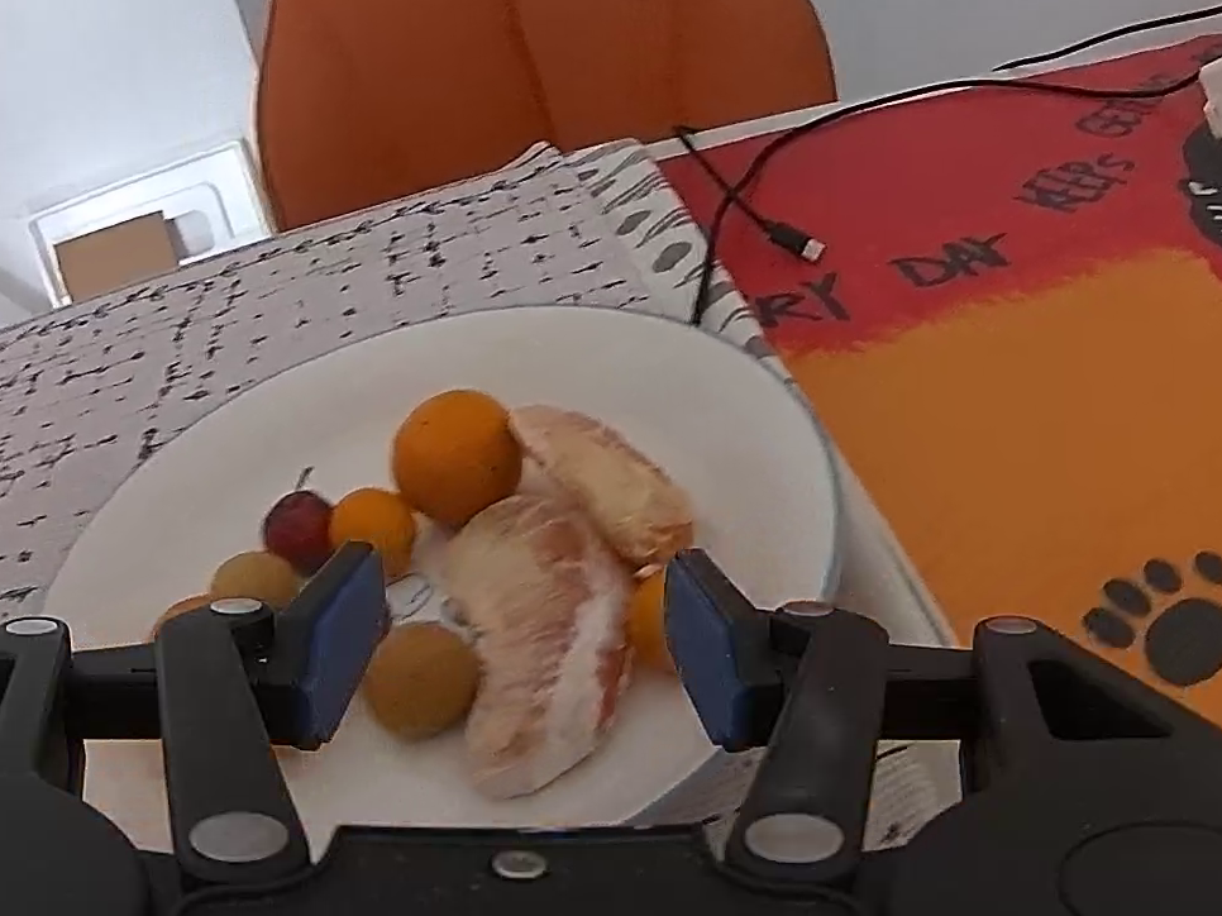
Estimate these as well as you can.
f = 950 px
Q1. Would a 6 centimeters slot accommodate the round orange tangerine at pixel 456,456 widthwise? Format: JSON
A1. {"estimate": true}

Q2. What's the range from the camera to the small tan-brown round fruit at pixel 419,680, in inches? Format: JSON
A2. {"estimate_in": 7.8}

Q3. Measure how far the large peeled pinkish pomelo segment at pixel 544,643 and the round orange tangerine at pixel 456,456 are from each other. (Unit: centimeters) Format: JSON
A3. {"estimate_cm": 6.8}

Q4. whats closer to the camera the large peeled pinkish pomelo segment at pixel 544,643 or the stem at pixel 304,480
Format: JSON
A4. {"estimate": "large peeled pinkish pomelo segment"}

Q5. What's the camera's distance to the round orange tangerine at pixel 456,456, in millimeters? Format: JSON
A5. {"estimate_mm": 254}

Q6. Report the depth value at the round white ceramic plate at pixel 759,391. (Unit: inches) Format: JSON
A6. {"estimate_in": 9.2}

